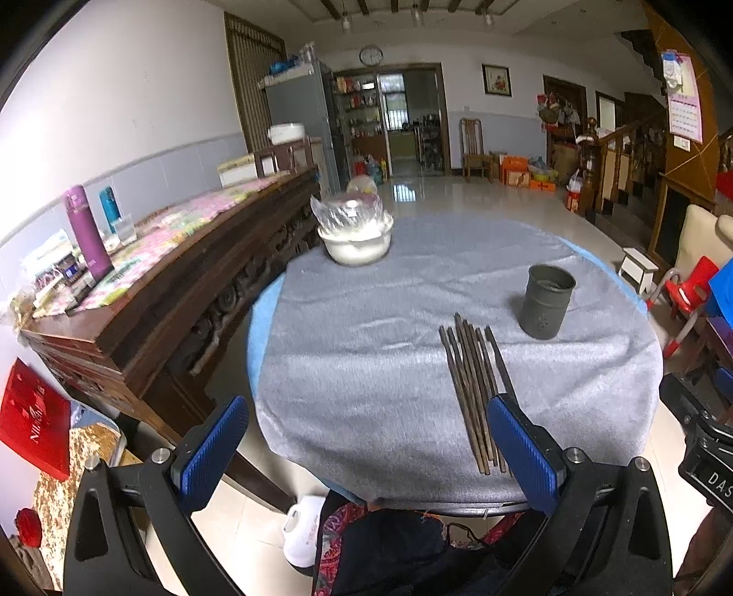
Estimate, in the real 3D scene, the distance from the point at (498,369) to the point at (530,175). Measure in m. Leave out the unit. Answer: 4.381
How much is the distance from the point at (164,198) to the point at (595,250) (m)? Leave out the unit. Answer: 3.272
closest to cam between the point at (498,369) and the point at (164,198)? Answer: point at (498,369)
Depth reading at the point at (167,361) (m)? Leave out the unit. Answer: 0.352
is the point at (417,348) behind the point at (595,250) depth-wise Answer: no
